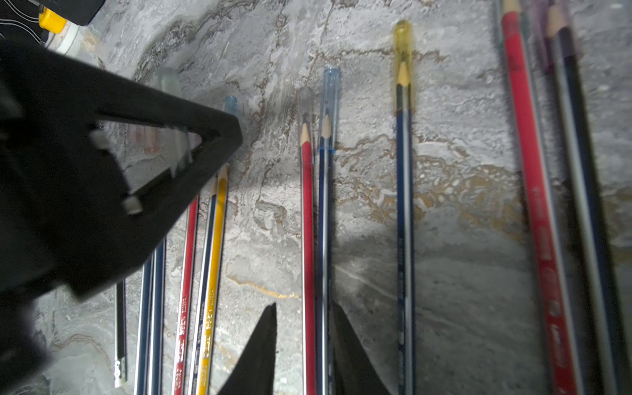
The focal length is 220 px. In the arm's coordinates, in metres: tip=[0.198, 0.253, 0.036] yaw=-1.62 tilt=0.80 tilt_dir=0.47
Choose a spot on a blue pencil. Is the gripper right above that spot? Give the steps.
Blue pencil: at (323, 222)
Where the gripper would land: (328, 305)
Offset right in the picture: about -0.002 m
Offset up in the picture: about 0.041 m
Picture right, in the arm's axes = (cos(yaw), sin(yaw)) = (cos(-1.62), sin(-1.62)) = (-0.049, -0.999)
Picture up, in the arm's axes = (-sin(yaw), cos(yaw)) = (0.999, -0.049)
Move = offset right * picture right + offset up * picture up = -0.002 * (-0.049, -0.999) + 0.041 * (0.999, -0.049) = (0.041, 0.000) m
Target = tip + move = (0.198, 0.253) + (0.041, 0.000) = (0.239, 0.253) m
Length of the move = sqrt(0.041^2 + 0.000^2) = 0.041 m
Lined up (within 0.02 m)? 0.041 >= 0.02, so no
